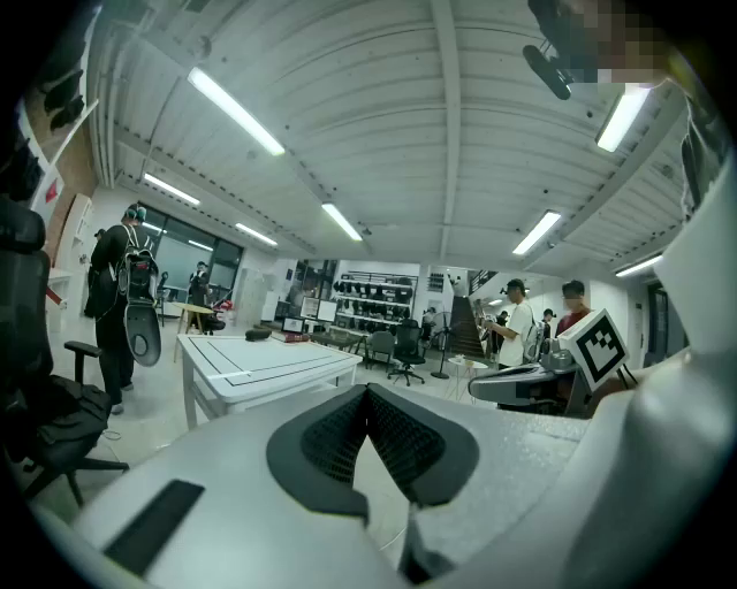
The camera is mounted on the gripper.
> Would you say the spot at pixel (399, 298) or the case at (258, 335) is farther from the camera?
The farther one is the spot at pixel (399, 298).
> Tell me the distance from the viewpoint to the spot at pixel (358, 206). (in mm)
The depth is 2930 millimetres.
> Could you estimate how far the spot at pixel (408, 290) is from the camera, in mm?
About 3722 millimetres from the camera.
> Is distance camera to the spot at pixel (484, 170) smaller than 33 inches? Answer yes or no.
No.
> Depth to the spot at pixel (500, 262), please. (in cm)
369.1 centimetres or so.
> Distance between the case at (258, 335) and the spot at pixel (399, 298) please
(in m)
Roughly 3.214 metres in a straight line.
